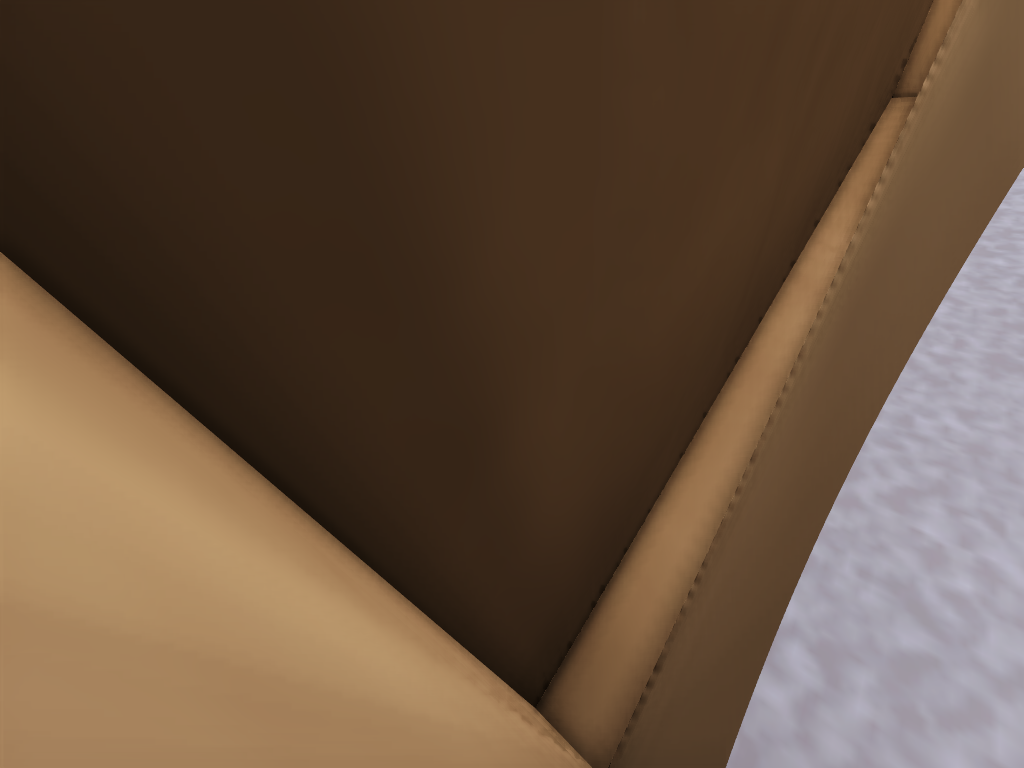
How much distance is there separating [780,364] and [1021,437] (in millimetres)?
430

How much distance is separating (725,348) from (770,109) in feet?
1.507

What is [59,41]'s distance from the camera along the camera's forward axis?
0.215 feet

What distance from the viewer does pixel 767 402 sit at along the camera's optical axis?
92.1 cm

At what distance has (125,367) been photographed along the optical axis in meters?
0.078

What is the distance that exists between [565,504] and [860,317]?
346 millimetres

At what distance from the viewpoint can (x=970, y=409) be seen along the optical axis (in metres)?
0.825

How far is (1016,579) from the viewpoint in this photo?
1.990 feet

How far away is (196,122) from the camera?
3.21 inches

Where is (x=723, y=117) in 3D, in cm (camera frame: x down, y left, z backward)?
(-22.4, -17.8, -31.5)

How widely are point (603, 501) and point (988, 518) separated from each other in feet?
2.552

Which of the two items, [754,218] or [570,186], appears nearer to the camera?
[570,186]

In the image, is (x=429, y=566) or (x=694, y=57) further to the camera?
(x=694, y=57)

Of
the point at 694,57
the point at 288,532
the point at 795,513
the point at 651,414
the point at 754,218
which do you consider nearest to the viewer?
the point at 795,513

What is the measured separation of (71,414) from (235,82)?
8.7 cm

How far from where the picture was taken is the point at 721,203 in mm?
397

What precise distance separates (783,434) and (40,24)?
14.6cm

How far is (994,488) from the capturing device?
2.316 ft

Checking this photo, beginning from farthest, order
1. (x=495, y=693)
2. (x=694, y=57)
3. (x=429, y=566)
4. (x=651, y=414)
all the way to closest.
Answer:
1. (x=651, y=414)
2. (x=694, y=57)
3. (x=429, y=566)
4. (x=495, y=693)

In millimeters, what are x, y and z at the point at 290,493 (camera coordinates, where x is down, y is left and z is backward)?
(38, 77, -131)

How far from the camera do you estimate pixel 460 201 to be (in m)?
0.142

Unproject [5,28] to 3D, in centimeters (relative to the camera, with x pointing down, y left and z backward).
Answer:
(-5.8, 8.3, -6.1)

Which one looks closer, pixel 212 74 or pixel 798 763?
pixel 212 74
